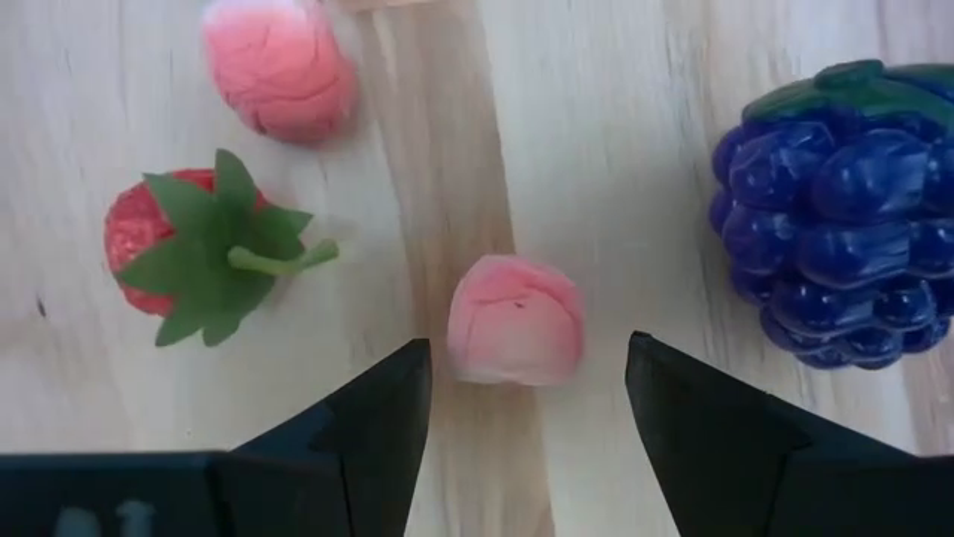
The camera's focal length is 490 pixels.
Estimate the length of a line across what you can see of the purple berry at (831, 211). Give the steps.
Real size ≈ 6.2 cm
Edges: (831, 66), (831, 369)
Size in the image = 369 − 66 = 303 px
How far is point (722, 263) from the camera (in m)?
0.119
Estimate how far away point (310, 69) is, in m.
0.095
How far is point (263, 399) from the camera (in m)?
0.116
